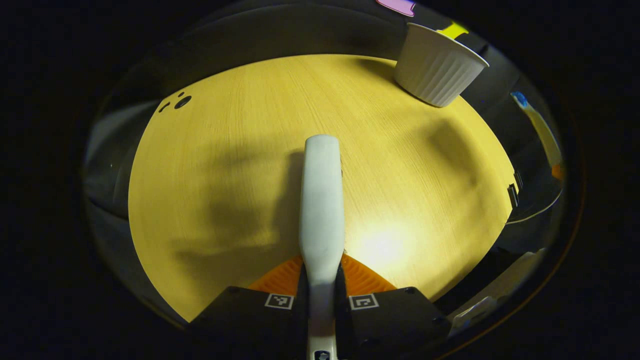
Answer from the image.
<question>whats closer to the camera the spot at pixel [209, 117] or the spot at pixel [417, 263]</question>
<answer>The spot at pixel [417, 263].</answer>
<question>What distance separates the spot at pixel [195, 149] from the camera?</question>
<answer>Approximately 7.6 inches.</answer>
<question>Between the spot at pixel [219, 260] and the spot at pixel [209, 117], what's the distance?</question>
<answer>Approximately 10.3 inches.</answer>
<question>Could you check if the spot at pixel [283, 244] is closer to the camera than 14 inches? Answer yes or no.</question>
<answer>Yes.</answer>
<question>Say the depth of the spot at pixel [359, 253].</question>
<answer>Approximately 6.3 inches.</answer>
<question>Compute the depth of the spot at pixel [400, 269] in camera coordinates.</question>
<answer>Approximately 6.0 inches.</answer>
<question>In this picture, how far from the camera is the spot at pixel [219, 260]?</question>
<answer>Approximately 5.9 inches.</answer>
